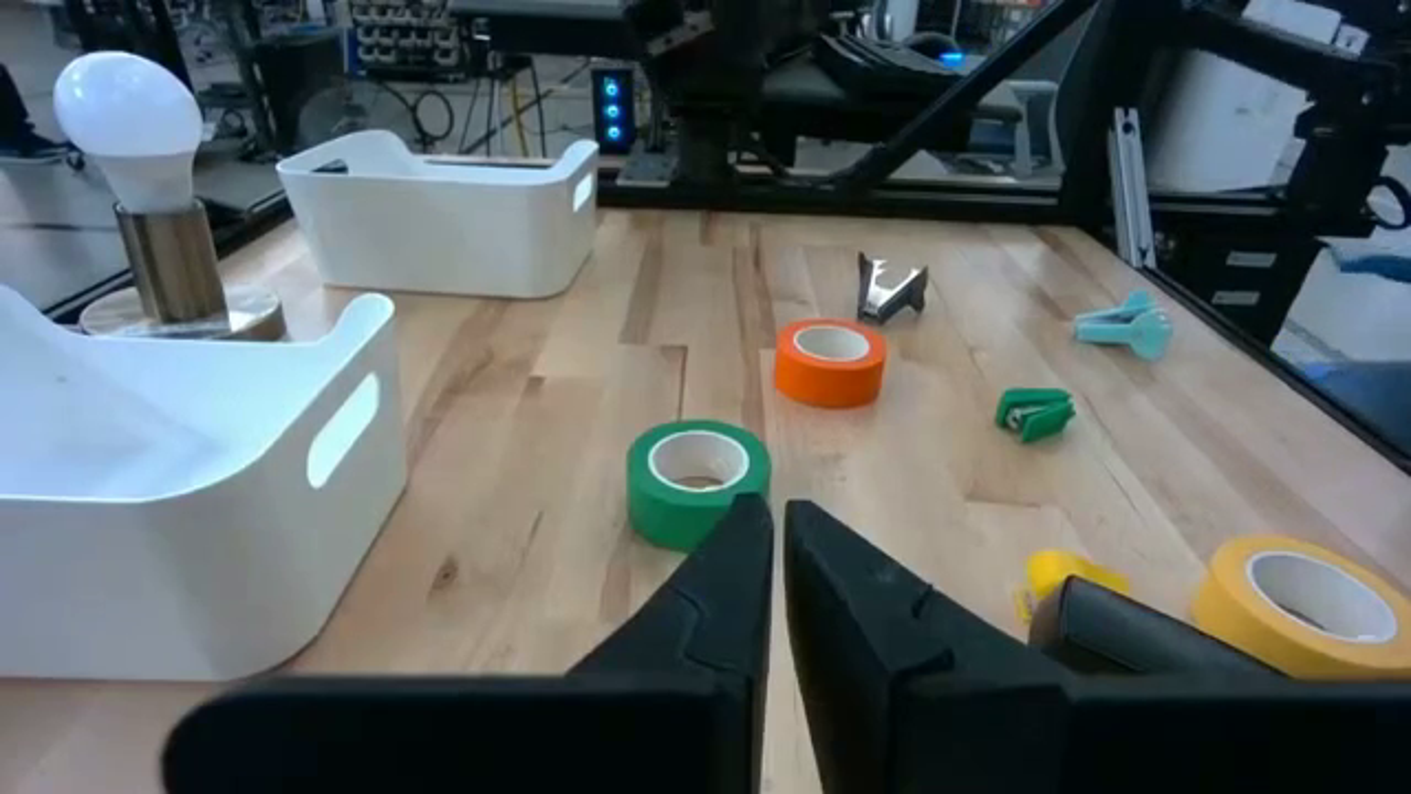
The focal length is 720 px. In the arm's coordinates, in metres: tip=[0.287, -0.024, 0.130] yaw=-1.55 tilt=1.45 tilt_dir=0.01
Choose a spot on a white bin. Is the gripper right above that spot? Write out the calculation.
White bin: at (243, 428)
Going straight down, the gripper lands: below the image
Error right in the image ≈ -0.215 m
Error up in the image ≈ 0.188 m
Image right, in the arm's axes = (cos(yaw), sin(yaw)) = (cos(-1.55), sin(-1.55)) = (0.021, -1.000)
Image up, in the arm's axes = (-sin(yaw), cos(yaw)) = (1.000, 0.021)
Move = error right * image right + error up * image up = -0.215 * (0.021, -1.000) + 0.188 * (1.000, 0.021) = (0.183, 0.219) m
Goal = tip + move = (0.287, -0.024) + (0.183, 0.219) = (0.470, 0.195) m
Distance to move = sqrt(0.183^2 + 0.219^2) = 0.285 m
Lined up (within 0.02 m)? 0.285 >= 0.02, so no
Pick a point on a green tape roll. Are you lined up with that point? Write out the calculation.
Green tape roll: at (697, 462)
Going straight down, the gripper lands: below the image
Error right in the image ≈ -0.011 m
Error up in the image ≈ 0.185 m
Image right, in the arm's axes = (cos(yaw), sin(yaw)) = (cos(-1.55), sin(-1.55)) = (0.021, -1.000)
Image up, in the arm's axes = (-sin(yaw), cos(yaw)) = (1.000, 0.021)
Move = error right * image right + error up * image up = -0.011 * (0.021, -1.000) + 0.185 * (1.000, 0.021) = (0.185, 0.015) m
Goal = tip + move = (0.287, -0.024) + (0.185, 0.015) = (0.472, -0.009) m
Distance to move = sqrt(0.185^2 + 0.015^2) = 0.186 m
Lined up (within 0.02 m)? 0.186 >= 0.02, so no
